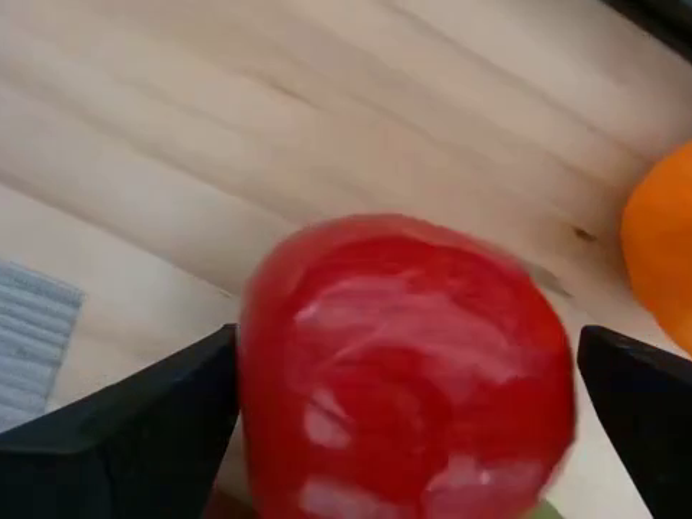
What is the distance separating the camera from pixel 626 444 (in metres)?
0.088

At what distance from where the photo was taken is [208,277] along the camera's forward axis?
0.147m

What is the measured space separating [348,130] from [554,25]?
0.239ft

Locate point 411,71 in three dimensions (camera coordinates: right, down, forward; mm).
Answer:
(20, -57, 142)

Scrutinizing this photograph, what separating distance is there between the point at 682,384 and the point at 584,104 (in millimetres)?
104

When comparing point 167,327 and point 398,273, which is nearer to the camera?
point 398,273

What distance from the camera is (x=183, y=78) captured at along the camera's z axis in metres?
0.138

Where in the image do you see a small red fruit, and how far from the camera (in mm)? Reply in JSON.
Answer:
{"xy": [408, 359], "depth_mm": 84}

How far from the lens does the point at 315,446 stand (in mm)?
83

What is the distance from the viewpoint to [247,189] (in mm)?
144

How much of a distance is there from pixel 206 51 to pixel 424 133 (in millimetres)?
68

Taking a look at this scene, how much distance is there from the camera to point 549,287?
0.155 metres

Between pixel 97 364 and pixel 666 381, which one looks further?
pixel 97 364

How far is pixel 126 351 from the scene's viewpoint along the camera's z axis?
0.149m

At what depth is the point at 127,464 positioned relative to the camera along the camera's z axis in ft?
0.210

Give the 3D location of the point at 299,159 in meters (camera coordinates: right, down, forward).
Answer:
(-0.014, -0.030, 0.143)

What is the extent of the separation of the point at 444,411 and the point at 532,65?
0.115 meters
